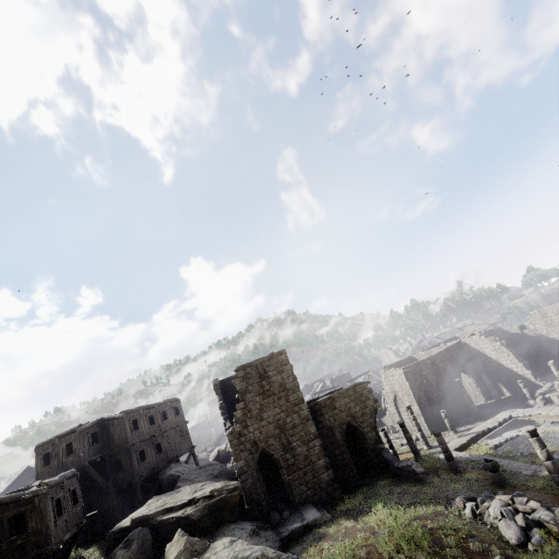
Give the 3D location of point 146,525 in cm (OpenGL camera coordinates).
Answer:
(-783, -1445, -1642)

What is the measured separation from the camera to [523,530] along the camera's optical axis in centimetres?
1096

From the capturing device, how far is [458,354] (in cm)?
3400

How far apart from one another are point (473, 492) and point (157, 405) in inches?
1109

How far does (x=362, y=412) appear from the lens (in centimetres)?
2223

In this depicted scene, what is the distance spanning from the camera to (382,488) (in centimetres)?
1811

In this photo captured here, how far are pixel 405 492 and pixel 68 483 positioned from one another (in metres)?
20.9

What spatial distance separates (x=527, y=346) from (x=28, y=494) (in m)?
50.9

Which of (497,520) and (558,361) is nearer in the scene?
(497,520)

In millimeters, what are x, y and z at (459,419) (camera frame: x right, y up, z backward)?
(19541, -15188, -30281)

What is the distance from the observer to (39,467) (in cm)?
2359

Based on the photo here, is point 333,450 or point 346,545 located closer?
point 346,545

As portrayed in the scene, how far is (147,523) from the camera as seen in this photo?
16422 millimetres

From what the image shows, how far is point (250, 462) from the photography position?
61.2 feet

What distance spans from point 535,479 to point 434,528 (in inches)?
335

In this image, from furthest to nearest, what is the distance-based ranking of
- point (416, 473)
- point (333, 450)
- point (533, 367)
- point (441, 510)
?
point (533, 367) > point (333, 450) > point (416, 473) > point (441, 510)

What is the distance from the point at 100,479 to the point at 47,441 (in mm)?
5812

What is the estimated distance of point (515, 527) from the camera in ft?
36.2

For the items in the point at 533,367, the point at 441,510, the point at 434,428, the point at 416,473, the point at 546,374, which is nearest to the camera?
the point at 441,510

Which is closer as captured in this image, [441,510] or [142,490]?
[441,510]

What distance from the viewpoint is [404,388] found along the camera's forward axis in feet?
102

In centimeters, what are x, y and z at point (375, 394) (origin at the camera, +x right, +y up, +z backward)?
(1583, -1901, -4625)

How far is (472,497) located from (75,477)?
2420 cm
